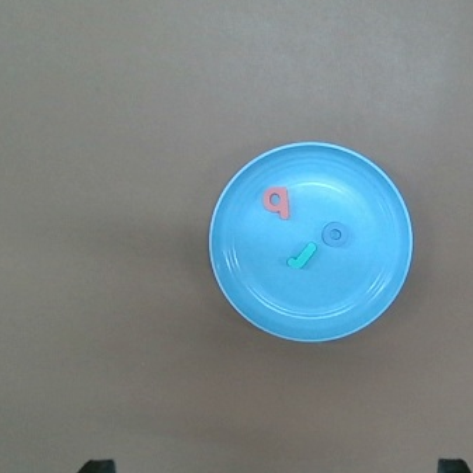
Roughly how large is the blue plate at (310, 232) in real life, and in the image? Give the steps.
True size ~ 19.7 cm
Opposite edges: (209, 242), (411, 242)
Size in the image = 411 - 209 = 202 px
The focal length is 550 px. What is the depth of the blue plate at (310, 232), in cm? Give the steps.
Depth = focal length * true size / size in the image = 550 * 19.7 / 202 = 53.6 cm
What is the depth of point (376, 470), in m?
0.615
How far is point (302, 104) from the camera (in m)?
0.522
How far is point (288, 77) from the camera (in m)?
0.516
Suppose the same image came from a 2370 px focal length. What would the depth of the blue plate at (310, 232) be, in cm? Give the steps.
Depth = focal length * true size / size in the image = 2370 * 19.7 / 202 = 231.1 cm
